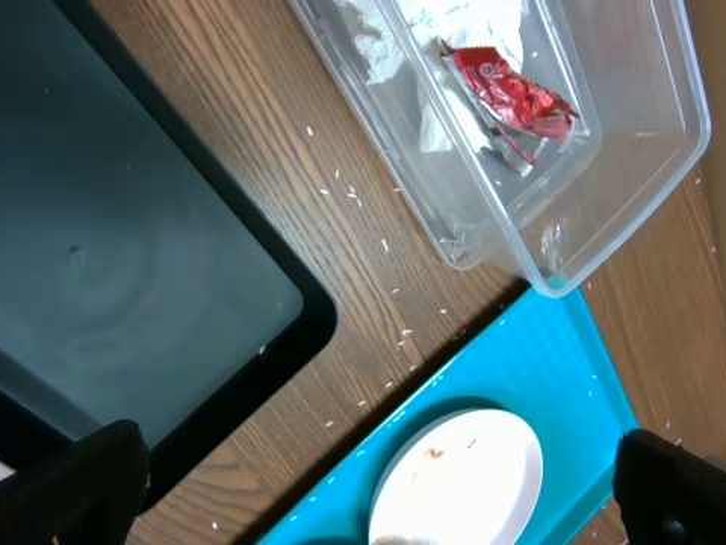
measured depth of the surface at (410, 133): 0.345 m
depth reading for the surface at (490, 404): 0.449 m
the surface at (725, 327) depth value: 0.598 m
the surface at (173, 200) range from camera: 0.300 m
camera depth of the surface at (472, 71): 0.321 m
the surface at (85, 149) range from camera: 0.276 m
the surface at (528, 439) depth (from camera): 0.467 m
